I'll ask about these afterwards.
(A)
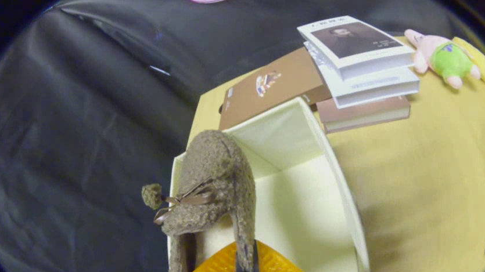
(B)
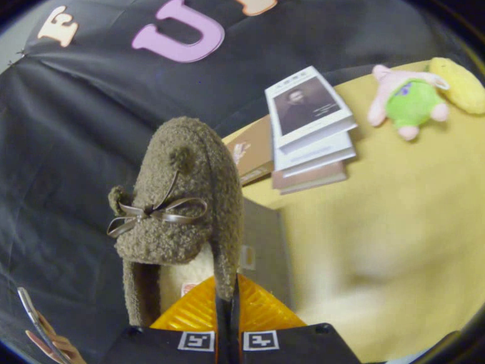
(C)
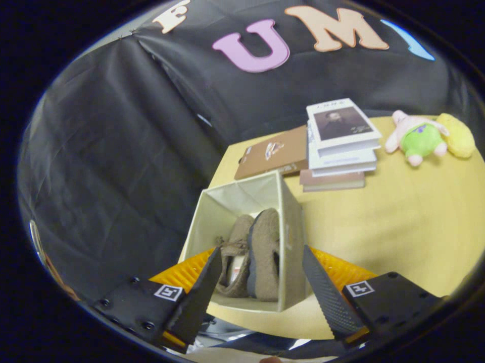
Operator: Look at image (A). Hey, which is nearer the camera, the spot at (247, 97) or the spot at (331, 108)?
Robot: the spot at (331, 108)
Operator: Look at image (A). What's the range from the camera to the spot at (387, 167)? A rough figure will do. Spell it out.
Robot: twenty-four centimetres
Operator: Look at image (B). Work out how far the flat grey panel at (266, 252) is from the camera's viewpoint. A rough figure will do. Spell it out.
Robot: thirty-four centimetres
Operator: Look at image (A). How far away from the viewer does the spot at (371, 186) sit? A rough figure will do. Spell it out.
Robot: twenty-four centimetres
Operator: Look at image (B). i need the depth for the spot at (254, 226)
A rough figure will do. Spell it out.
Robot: thirty-five centimetres
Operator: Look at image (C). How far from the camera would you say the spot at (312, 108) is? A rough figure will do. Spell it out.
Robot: fifty-two centimetres
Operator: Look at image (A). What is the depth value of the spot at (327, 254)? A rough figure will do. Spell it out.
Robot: twenty centimetres
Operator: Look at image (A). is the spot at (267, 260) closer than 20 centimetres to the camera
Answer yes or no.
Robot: yes
